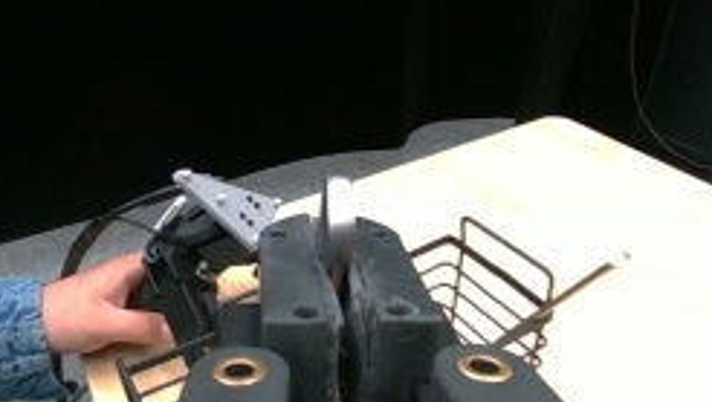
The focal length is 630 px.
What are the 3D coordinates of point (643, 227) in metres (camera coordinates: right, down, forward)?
(0.251, 0.024, 0.592)

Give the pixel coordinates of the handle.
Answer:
(334, 215)

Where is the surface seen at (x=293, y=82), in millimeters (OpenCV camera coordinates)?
(-155, -287, 1530)

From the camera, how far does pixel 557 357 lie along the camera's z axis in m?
0.46

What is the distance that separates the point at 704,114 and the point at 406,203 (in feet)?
4.39

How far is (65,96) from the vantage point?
129.3 cm

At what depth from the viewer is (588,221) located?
1.970 feet

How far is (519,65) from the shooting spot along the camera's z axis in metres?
1.80

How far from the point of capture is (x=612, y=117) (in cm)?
178.1

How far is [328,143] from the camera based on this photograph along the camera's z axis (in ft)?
5.45

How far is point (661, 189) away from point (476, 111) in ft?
3.92

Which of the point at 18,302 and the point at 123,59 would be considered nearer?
the point at 18,302

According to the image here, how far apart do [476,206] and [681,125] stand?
1320mm

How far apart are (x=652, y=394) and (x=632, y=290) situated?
0.344 ft

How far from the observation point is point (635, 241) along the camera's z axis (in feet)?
1.89

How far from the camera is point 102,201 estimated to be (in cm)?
145.3

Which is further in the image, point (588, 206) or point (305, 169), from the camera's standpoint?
point (305, 169)

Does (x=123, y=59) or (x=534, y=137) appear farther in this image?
(x=123, y=59)
